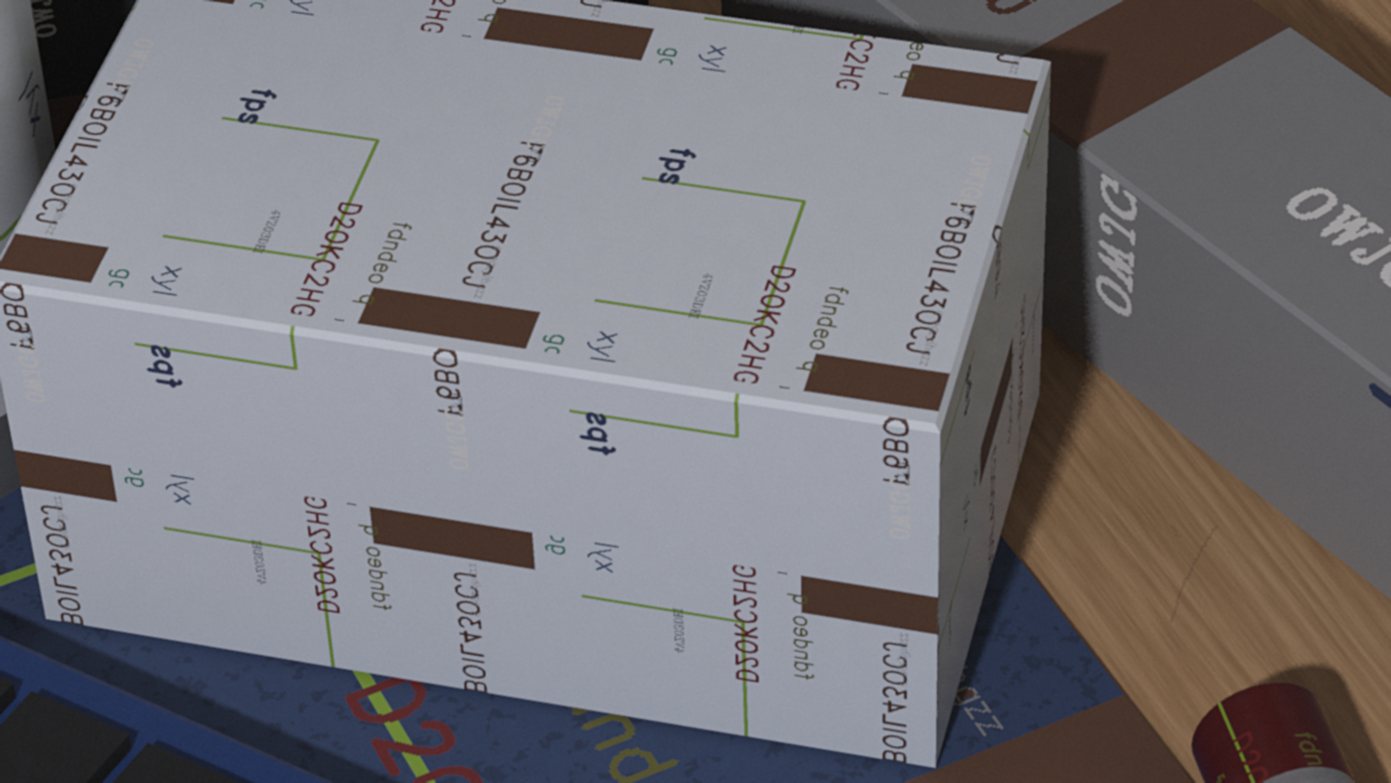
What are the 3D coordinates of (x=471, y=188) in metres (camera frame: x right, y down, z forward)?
(-0.030, -0.027, 0.590)

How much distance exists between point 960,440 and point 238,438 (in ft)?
0.314

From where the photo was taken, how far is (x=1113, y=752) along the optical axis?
23.65 inches

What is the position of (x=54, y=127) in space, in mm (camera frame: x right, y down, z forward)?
(-96, -40, 668)

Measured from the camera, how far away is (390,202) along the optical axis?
0.588m

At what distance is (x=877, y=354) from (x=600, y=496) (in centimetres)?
4.2

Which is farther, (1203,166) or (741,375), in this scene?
(1203,166)

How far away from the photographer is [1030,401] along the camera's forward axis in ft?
2.105

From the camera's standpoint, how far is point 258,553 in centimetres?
60.3

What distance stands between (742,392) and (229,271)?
0.071 m

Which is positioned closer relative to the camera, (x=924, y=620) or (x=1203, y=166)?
(x=924, y=620)

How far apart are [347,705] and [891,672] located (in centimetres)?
7.8

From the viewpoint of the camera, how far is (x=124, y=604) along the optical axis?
617 mm

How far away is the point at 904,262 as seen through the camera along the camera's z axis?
577 millimetres

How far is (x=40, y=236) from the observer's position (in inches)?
23.04

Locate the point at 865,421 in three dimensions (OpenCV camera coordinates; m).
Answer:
(0.021, 0.004, 0.557)

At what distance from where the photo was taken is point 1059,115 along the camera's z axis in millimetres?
638

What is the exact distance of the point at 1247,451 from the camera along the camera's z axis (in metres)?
0.633

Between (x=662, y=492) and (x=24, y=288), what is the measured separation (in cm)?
8.7

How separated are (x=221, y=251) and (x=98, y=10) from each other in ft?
0.282
